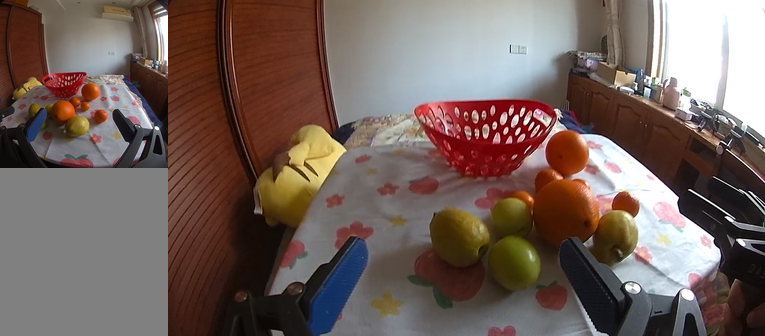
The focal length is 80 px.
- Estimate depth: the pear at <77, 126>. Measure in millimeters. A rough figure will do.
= 180
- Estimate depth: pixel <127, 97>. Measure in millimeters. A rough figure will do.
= 369
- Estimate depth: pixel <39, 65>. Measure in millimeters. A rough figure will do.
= 1194
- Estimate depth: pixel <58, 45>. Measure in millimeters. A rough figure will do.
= 2066
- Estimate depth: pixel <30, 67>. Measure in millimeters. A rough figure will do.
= 965
